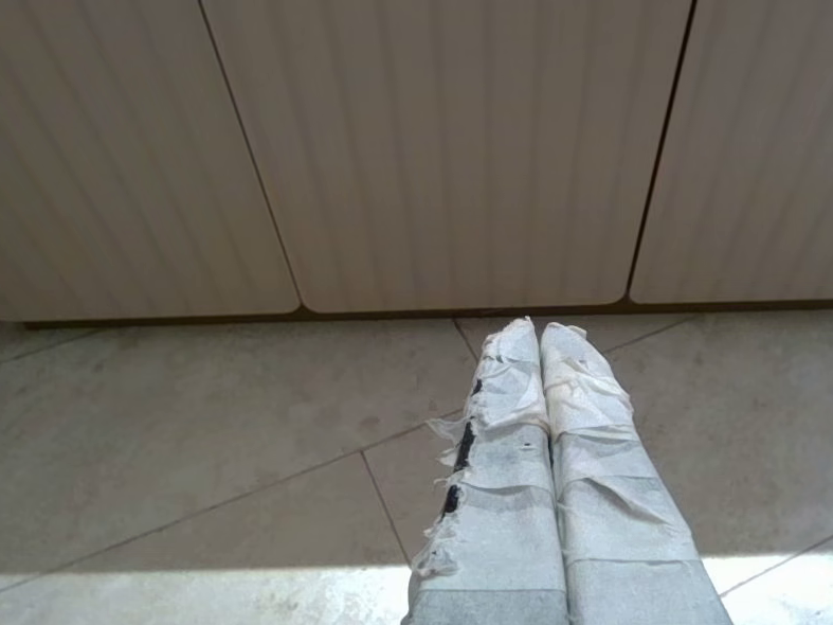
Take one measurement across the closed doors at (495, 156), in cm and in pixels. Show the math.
Real span ≈ 41.9 cm
Edges: (253, 156), (653, 156)
Span in the image = 653 - 253 = 400 px
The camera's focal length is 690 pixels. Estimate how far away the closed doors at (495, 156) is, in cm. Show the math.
Depth = focal length × real span / span in the image = 690 × 41.9 / 400 = 72.3 cm
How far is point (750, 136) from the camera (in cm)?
71.0
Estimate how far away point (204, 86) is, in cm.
64.3
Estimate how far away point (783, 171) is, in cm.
75.0
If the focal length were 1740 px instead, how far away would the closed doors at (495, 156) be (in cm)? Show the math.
Depth = focal length × real span / span in the image = 1740 × 41.9 / 400 = 182.3 cm
